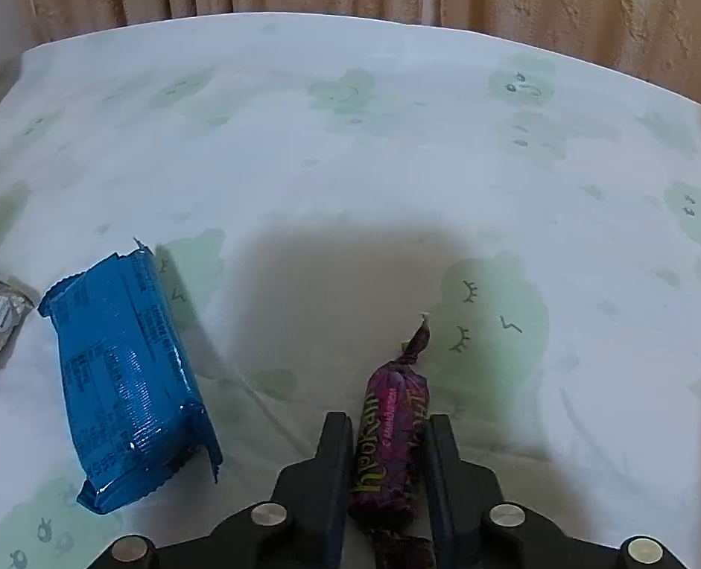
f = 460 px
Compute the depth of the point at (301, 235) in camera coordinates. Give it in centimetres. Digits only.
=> 18.7
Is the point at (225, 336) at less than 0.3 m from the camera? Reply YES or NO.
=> YES.
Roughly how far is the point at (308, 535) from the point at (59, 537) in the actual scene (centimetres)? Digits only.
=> 9.3
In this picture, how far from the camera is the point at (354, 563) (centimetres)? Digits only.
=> 10.2
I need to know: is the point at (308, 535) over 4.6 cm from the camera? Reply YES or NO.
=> YES.
